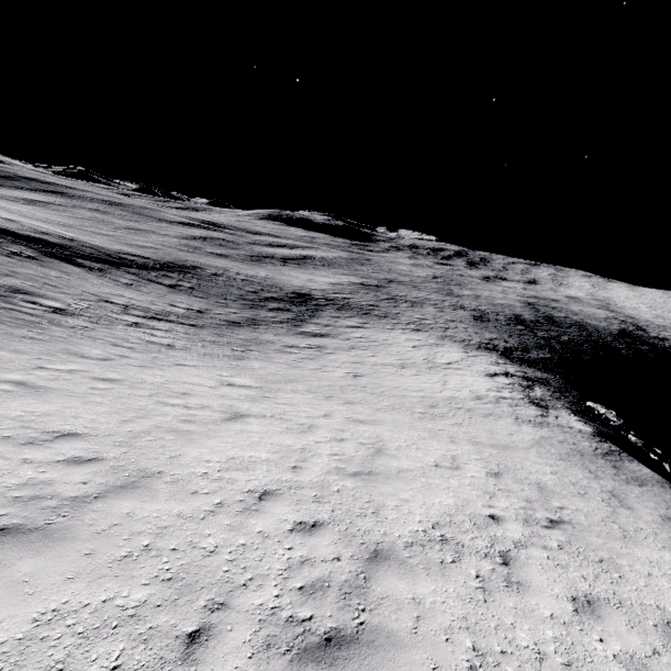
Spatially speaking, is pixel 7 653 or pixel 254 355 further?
pixel 254 355

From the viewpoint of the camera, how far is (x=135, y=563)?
415 cm

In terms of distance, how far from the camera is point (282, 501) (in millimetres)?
6159

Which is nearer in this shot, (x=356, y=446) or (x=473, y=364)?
(x=356, y=446)

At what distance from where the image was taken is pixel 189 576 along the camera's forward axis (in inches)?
163

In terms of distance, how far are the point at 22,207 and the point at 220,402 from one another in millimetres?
60560

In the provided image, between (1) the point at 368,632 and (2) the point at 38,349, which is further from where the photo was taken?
(2) the point at 38,349

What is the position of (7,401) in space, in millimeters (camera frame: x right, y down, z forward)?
(-7176, 1445, 7544)

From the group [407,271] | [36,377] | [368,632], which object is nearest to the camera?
[368,632]

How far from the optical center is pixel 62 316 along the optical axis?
54.0ft

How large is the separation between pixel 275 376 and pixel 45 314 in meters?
11.0

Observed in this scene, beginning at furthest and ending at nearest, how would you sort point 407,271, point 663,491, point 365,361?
point 407,271 → point 365,361 → point 663,491

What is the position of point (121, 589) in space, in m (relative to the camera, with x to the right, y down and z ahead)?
(-2.34, 2.77, 3.77)

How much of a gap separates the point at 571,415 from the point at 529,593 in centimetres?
1608

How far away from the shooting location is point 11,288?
17.8m

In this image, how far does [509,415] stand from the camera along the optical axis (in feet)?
51.0

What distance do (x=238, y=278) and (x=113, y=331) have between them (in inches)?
961

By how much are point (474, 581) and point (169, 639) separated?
4.05 meters

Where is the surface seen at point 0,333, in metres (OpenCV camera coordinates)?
(-11.77, -0.07, 12.14)

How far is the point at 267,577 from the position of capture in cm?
438

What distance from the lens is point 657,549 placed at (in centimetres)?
702

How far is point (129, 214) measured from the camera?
3003 inches

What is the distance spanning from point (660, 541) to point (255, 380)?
41.9 ft
